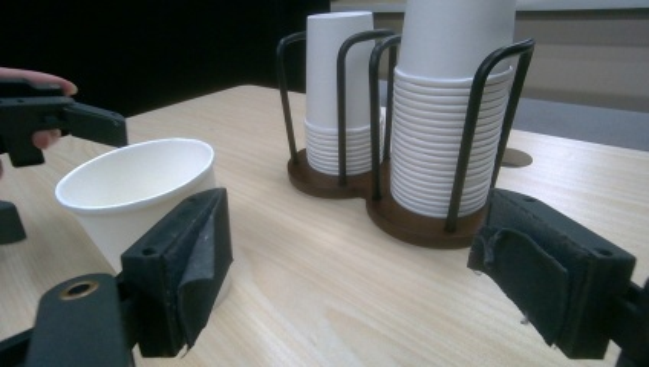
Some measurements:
- sensor-to-pixel column 270, row 63 distance: 1.545 metres
- sensor-to-pixel column 587, row 72 distance: 1.285 metres
- sensor-to-pixel column 407, row 126 distance: 0.224 metres
- sensor-to-pixel column 173, row 64 distance: 1.380 metres
- sensor-to-pixel column 57, row 22 distance: 1.081 metres
- sensor-to-pixel column 42, row 276 distance: 0.237 metres
- sensor-to-pixel column 95, row 248 distance: 0.260 metres
- direct distance pixel column 270, row 63–pixel column 95, row 248: 1.424 metres
